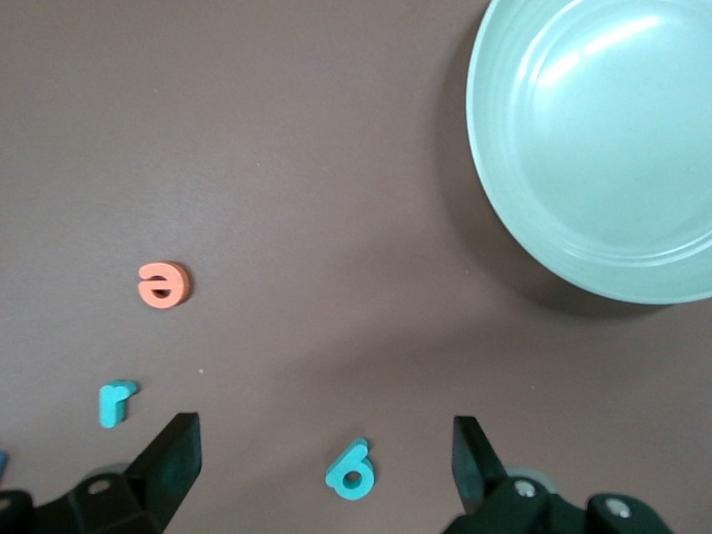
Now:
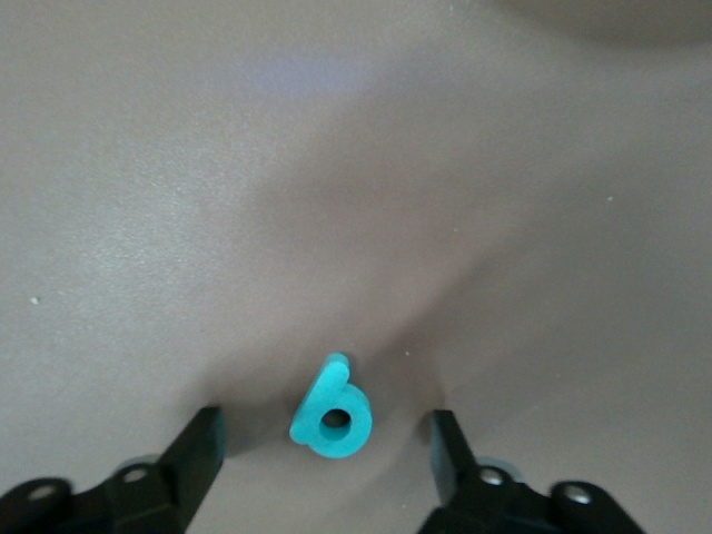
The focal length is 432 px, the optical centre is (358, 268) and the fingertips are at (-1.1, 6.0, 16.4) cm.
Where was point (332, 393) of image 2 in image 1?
[355, 462]
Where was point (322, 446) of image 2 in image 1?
[342, 491]
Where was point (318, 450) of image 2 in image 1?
[339, 492]
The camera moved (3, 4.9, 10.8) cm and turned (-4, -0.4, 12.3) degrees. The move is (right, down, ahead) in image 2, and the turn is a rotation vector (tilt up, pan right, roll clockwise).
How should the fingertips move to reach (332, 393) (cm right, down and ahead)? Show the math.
Same point in image 1: (355, 462)
Lens distortion: small
Without the rotation = (355, 462) rotated by (4, 0.4, -12.3) degrees = (395, 423)
Disparity in x = 395 − 332 = 63 px
Pixels from centre = 395 − 358 = 37 px
Depth = (focal length × move right − pixels from centre × move ahead) ÷ disparity = (432 × 3 − 37 × 10.8) ÷ 63 = (1296 − 399.6) ÷ 63 = 896.4 ÷ 63 = 14.2 cm
Right of the camera = (x − centre x) × depth ÷ focal length = (332 − 358) × 14.2 ÷ 432 = -0.9 cm
Down from the camera = (y − centre y) × depth ÷ focal length = (393 − 268) × 14.2 ÷ 432 = 4.1 cm
Offset = (right, down, depth) − fingertips = (-0.9, 4.1, 14.2) − (-1.1, 6.0, 16.4) = (0.2, -1.9, -2.2) cm
Is that point where the fingertips would close? no
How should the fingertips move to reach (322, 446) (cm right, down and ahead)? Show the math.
Same point in image 1: (342, 491)
Lens distortion: small
Without the rotation = (342, 491) rotated by (4, 0.4, -12.3) degrees = (389, 452)
Disparity in x = 389 − 322 = 67 px
Pixels from centre = 389 − 358 = 31 px
Depth = (focal length × move right − pixels from centre × move ahead) ÷ disparity = (432 × 3 − 31 × 10.8) ÷ 67 = (1296 − 334.8) ÷ 67 = 961.2 ÷ 67 = 14.3 cm
Right of the camera = (x − centre x) × depth ÷ focal length = (322 − 358) × 14.3 ÷ 432 = -1.2 cm
Down from the camera = (y − centre y) × depth ÷ focal length = (446 − 268) × 14.3 ÷ 432 = 5.9 cm
Offset = (right, down, depth) − fingertips = (-1.2, 5.9, 14.3) − (-1.1, 6.0, 16.4) = (-0.1, -0.1, -2.1) cm
Is that point where the fingertips would close? yes
